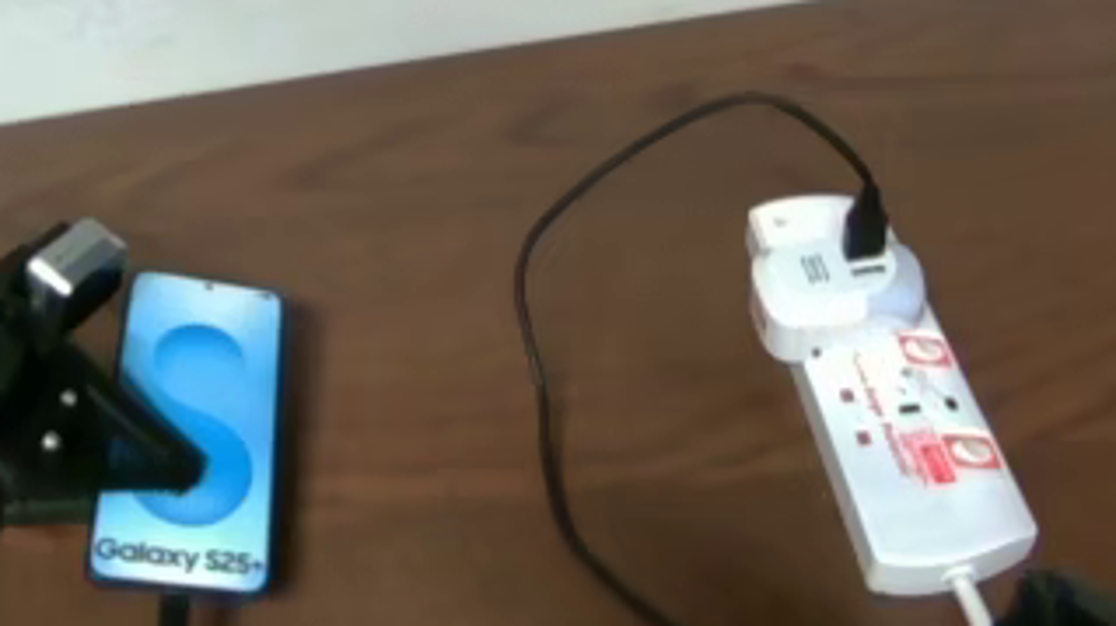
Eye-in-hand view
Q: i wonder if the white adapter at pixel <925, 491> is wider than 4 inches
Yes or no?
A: No.
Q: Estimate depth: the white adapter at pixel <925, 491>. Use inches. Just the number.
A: 17.2
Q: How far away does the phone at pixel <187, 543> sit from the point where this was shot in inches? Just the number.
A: 18.9
